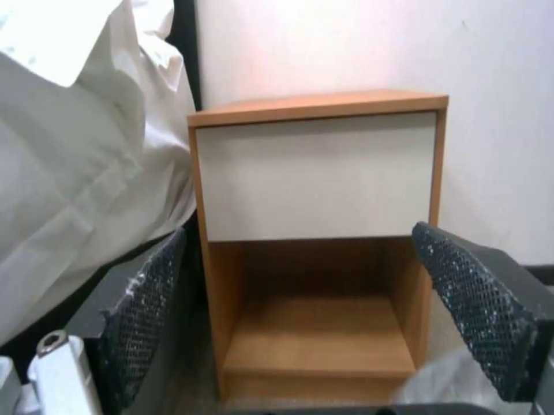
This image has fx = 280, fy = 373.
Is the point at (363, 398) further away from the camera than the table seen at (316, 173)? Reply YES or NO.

YES

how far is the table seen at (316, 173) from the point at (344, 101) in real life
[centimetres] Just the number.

9.2

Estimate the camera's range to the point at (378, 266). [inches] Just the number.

31.5

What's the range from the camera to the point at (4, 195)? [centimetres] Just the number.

20.0

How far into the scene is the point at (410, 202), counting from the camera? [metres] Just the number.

0.449

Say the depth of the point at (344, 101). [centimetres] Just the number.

42.3

